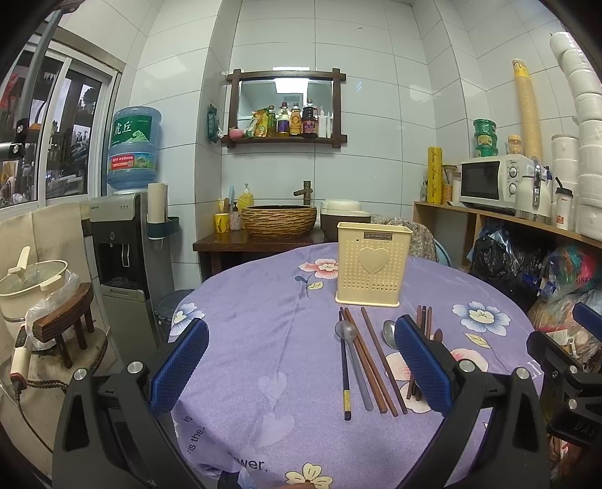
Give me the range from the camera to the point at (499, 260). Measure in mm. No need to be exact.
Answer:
639
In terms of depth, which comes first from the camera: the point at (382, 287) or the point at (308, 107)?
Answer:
point at (382, 287)
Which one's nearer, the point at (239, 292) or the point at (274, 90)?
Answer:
point at (239, 292)
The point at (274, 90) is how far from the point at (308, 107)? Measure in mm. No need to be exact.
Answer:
301
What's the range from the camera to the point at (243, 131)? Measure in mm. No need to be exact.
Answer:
1219
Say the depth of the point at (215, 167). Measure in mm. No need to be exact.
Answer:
1226
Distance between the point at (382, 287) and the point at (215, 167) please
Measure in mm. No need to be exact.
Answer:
1185
